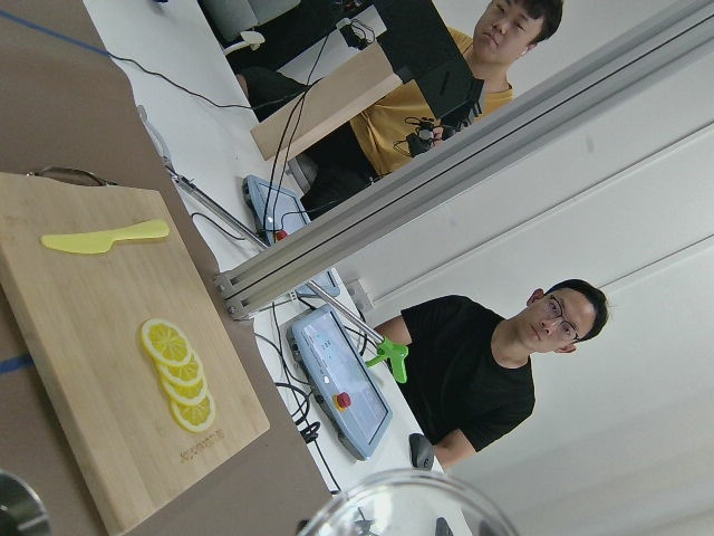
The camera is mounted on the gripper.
**Question:** What's the range from the camera to point 269,137, in cm? A rough figure will do. Number only.
**Answer:** 133

**Question:** Distance, point 513,208 to point 233,150, in cm? A rough figure will do. Number only.
**Answer:** 157

**Question:** Estimate how far point 63,210 lies from point 269,137 in the physical scene. I need it in cm. A rough figure will do. Number only.
**Answer:** 88

